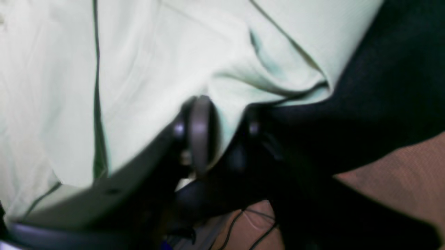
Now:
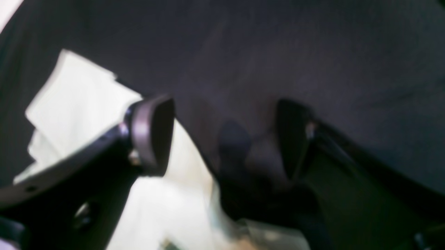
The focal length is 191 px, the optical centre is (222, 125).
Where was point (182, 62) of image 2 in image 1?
out of view
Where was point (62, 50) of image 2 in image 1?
out of view
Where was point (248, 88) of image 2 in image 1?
out of view
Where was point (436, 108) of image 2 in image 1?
out of view
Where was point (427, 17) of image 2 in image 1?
out of view
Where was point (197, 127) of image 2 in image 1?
out of view
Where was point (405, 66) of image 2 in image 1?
out of view
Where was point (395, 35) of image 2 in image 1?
out of view
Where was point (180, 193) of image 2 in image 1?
out of view
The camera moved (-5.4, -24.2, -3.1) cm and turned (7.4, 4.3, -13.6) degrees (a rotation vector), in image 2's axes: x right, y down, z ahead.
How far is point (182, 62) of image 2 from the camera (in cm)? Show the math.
Match in image 1: out of view, so can't triangulate
Estimated depth ≈ 19.1 cm
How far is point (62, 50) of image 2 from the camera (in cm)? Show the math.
Match in image 1: out of view, so can't triangulate
Estimated depth ≈ 26.2 cm
